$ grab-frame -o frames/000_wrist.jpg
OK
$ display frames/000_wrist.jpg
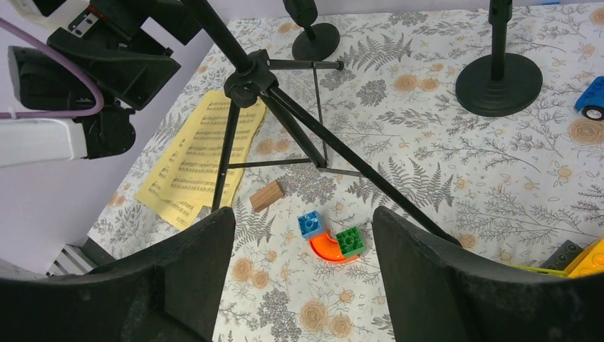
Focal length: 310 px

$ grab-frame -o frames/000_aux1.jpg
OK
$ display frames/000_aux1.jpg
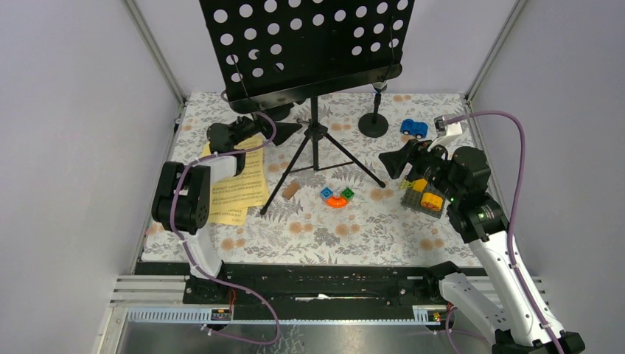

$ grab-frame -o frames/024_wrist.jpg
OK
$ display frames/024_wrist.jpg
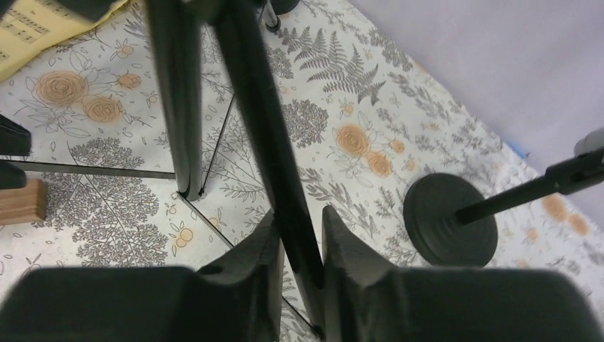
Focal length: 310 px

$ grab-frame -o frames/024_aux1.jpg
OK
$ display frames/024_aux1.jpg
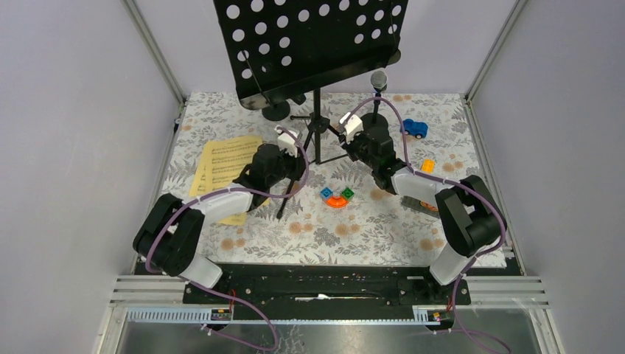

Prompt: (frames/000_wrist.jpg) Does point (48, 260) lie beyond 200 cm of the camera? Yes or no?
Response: no

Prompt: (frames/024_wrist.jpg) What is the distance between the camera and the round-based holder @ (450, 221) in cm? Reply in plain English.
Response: I'd say 32.4 cm.

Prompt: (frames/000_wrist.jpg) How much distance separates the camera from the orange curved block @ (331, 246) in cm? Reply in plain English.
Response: Depth: 45.3 cm.

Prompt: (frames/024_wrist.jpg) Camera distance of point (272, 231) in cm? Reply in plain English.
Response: The camera is 10.7 cm from point (272, 231).

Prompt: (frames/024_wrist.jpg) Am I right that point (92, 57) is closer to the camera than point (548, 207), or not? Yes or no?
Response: yes

